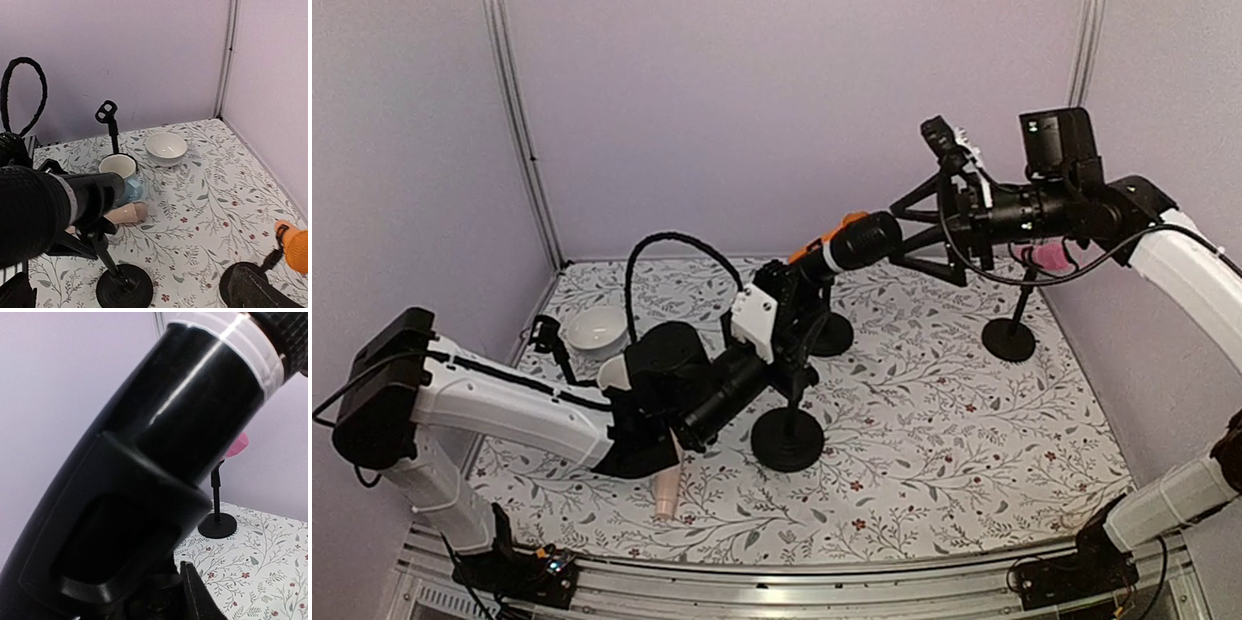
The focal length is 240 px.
(1) For this image, determine the depth of the orange microphone at <298, 249>. Measure in cm.
Solution: 20 cm
(2) left or right of the gripper, the orange microphone at <298, 249>?
Solution: right
